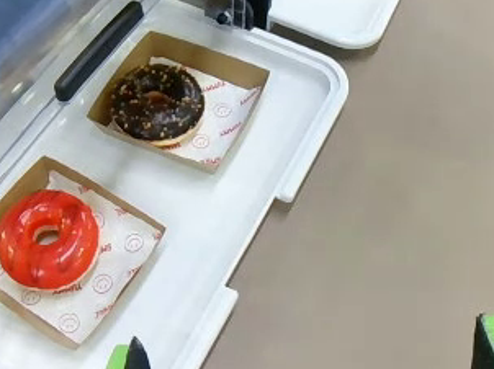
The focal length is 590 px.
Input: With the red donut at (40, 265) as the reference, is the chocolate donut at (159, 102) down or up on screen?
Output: up
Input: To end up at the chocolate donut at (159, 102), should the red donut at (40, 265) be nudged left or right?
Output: right
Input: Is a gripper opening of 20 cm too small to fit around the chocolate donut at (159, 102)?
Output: no
